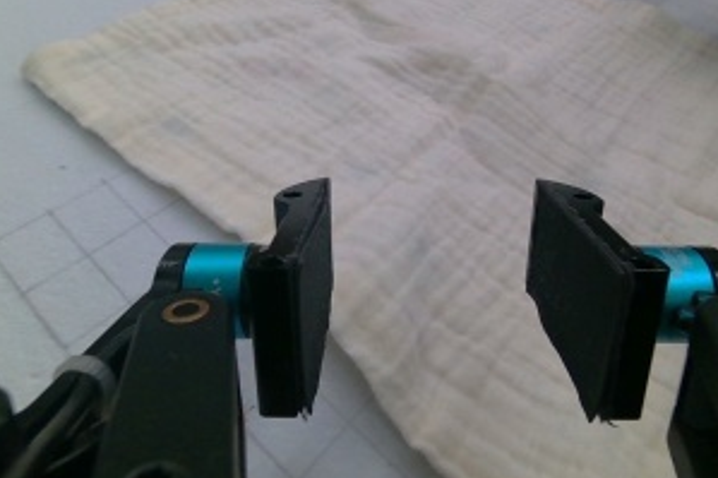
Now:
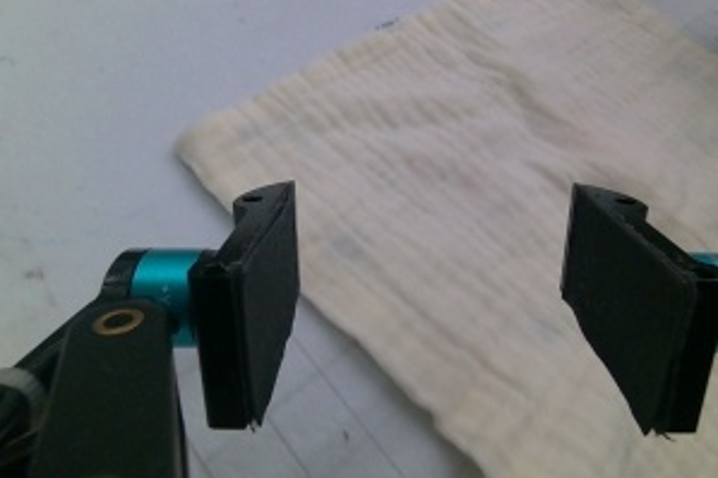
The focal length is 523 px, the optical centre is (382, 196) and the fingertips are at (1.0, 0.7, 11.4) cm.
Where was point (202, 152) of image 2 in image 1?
[43, 68]
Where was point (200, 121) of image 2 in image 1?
[44, 47]
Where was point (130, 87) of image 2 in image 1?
out of view
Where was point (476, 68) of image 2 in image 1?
out of view
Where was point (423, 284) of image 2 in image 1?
[245, 147]
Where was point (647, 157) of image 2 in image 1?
[476, 45]
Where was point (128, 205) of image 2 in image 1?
out of view
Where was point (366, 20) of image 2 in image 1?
out of view
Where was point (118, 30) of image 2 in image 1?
out of view
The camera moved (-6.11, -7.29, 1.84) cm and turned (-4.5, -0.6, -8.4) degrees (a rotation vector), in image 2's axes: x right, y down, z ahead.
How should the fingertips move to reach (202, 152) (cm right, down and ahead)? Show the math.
In image 1: (43, 68)
Lens distortion: small
With the camera's turn undone = (43, 68) rotated by (4.5, 0.6, 8.4) degrees = (68, -25)
Disparity in y = -25 - 152 = -177 px
Pixels from centre = -25 - 196 = -221 px
Depth = (focal length · move down - pixels from centre · move ahead) / disparity = (523 · (-7.29) - (-221) · 1.84) / (-177) = (-3812.67 - (-406.64)) / (-177) = -3406.03 / (-177) = 19.2 cm
Right of the camera = (x - centre x) · depth / focal length = (202 - 382) · 19.2 / 523 = -6.6 cm
Down from the camera = (y - centre y) · depth / focal length = (152 - 196) · 19.2 / 523 = -1.6 cm
From the fingertips = (right, down, depth) - fingertips = (-6.6, -1.6, 19.2) - (1.0, 0.7, 11.4) = (-7.6, -2.3, 7.8) cm
Between the fingers? no
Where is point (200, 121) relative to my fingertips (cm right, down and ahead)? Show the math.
In image 1: (44, 47)
Lens distortion: small
With the camera's turn undone = (44, 47) rotated by (4.5, 0.6, 8.4) degrees = (71, -46)
Disparity in y = -46 - 121 = -167 px
Pixels from centre = -46 - 196 = -242 px
Depth = (focal length · move down - pixels from centre · move ahead) / disparity = (523 · (-7.29) - (-242) · 1.84) / (-167) = (-3812.67 - (-445.28)) / (-167) = -3367.39 / (-167) = 20.2 cm
Right of the camera = (x - centre x) · depth / focal length = (200 - 382) · 20.2 / 523 = -7.0 cm
Down from the camera = (y - centre y) · depth / focal length = (121 - 196) · 20.2 / 523 = -2.9 cm
From the fingertips = (right, down, depth) - fingertips = (-7.0, -2.9, 20.2) - (1.0, 0.7, 11.4) = (-8.0, -3.6, 8.8) cm
Between the fingers? no
